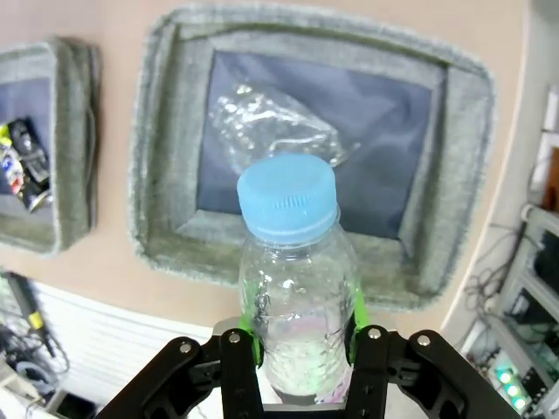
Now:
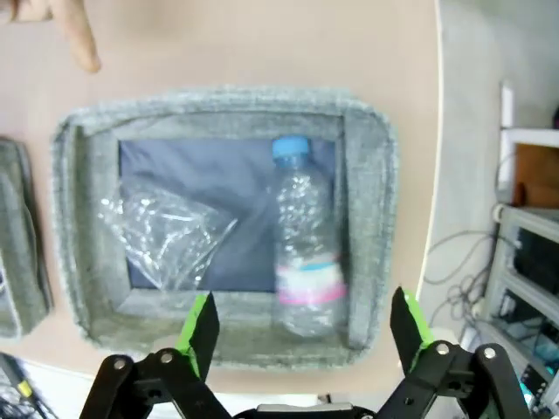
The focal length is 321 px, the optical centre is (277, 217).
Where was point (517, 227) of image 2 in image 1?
[543, 229]
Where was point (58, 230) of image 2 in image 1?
[137, 129]
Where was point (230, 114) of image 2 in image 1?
[338, 43]
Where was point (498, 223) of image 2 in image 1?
[525, 222]
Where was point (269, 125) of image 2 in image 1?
[375, 61]
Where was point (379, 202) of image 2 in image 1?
[474, 151]
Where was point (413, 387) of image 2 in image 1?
on the gripper
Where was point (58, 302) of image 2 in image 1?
[104, 220]
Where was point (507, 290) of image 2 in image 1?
[523, 289]
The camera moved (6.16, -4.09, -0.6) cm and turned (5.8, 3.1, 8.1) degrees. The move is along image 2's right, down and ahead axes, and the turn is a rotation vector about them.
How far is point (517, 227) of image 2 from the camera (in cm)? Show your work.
Same point in image 1: (543, 229)
Lens distortion: too large to triangulate
Depth by eye ~ 109.1 cm
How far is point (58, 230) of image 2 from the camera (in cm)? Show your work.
Same point in image 1: (137, 129)
Lens distortion: too large to triangulate
Depth by eye ~ 23.5 cm
